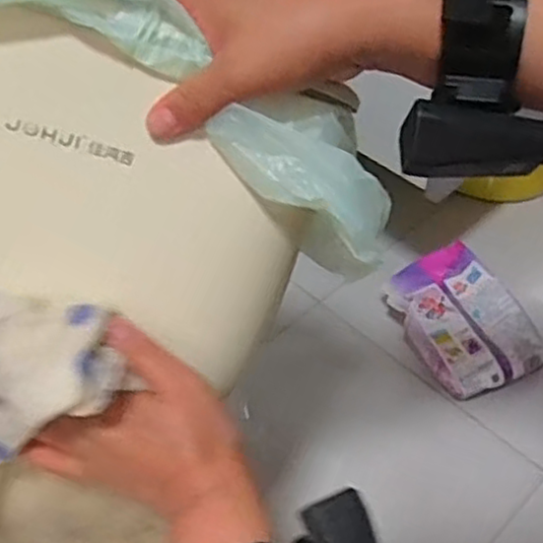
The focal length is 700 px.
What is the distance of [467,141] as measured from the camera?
1.061 ft

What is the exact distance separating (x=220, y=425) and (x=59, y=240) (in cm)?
13.6

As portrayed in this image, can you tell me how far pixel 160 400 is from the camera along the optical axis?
0.355 m

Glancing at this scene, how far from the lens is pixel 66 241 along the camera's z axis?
400 millimetres

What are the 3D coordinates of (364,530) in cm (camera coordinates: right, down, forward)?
(4.7, 12.9, 34.1)

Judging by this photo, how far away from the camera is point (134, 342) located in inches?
14.41

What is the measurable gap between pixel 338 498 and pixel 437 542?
511 mm

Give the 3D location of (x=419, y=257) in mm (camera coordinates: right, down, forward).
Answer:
(219, -19, 1006)

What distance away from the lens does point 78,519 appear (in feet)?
1.568

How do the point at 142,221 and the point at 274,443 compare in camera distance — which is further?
the point at 274,443

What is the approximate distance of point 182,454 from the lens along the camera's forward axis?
0.348 metres

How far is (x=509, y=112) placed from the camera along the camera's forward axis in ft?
1.062

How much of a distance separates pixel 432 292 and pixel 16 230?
0.674m

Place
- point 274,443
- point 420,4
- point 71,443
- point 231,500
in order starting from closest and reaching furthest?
point 420,4
point 231,500
point 71,443
point 274,443

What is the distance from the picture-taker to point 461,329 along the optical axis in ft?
3.008

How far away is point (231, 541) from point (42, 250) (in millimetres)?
185

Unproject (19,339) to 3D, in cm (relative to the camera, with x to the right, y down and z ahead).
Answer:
(-11.6, 3.3, 34.4)

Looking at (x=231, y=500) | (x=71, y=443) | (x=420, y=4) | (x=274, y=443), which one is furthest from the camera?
(x=274, y=443)

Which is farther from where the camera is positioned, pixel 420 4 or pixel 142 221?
pixel 142 221

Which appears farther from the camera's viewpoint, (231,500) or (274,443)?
(274,443)

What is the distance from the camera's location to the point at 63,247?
40.0 centimetres

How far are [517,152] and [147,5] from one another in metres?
0.185

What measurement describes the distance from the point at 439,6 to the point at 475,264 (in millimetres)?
716
